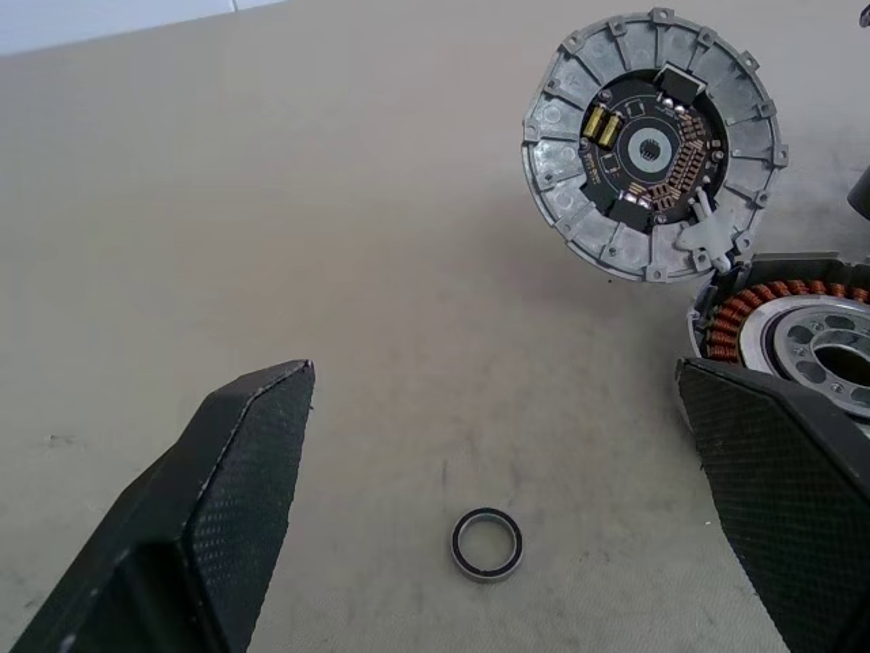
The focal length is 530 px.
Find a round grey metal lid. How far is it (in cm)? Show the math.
Position in the image: (654, 150)
Opposite edges: (598, 265), (710, 28)
Span in the image = sqrt((710 - 598)**2 + (265 - 28)**2) = 262 px
True span ~ 8.6 cm
Depth = focal length * true span / span in the image = 530 * 8.6 / 262 = 17.4 cm
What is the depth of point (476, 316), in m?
0.199
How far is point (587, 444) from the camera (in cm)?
16.0
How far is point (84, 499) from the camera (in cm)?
15.7
